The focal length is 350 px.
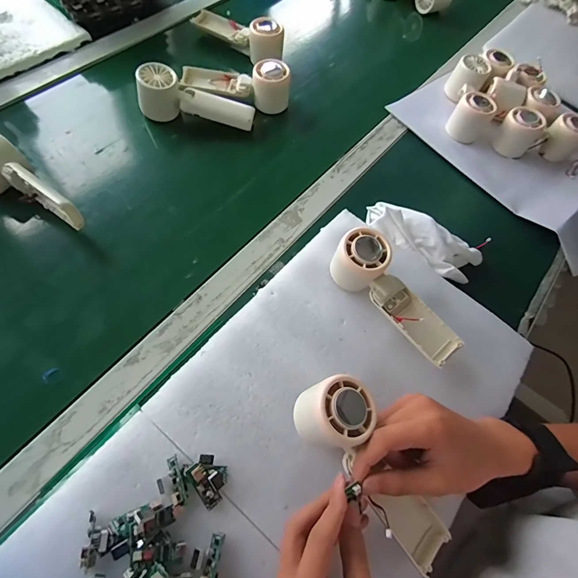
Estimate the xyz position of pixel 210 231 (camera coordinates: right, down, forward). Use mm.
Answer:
(-100, -73, 445)

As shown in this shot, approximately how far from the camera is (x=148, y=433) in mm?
309

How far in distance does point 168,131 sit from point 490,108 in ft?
1.596

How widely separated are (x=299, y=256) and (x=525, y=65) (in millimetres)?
542

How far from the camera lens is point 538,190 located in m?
0.534

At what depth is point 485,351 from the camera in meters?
0.394

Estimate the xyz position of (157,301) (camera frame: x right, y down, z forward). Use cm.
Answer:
(-15.3, 1.4, 40.8)

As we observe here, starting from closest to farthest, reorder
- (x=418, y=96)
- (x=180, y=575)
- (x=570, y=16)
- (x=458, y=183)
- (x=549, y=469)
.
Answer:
(x=180, y=575)
(x=549, y=469)
(x=458, y=183)
(x=418, y=96)
(x=570, y=16)

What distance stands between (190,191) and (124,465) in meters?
0.329

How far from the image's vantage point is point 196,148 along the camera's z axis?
0.511 meters

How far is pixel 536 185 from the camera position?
54.4cm

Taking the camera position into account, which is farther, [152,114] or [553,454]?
[152,114]

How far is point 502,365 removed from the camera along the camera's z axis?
388 millimetres

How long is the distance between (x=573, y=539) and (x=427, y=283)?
0.260 metres

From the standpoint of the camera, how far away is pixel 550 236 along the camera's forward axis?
0.492 meters

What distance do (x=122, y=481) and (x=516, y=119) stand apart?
68.3 cm

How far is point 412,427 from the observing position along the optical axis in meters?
0.276

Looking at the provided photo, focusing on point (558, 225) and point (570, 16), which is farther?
point (570, 16)

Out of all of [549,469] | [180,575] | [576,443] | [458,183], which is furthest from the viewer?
[458,183]

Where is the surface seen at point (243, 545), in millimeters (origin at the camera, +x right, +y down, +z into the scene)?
(-37, 208, 284)

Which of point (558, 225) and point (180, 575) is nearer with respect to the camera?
point (180, 575)

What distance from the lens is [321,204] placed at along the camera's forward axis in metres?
0.481

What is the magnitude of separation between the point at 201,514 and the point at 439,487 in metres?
0.192
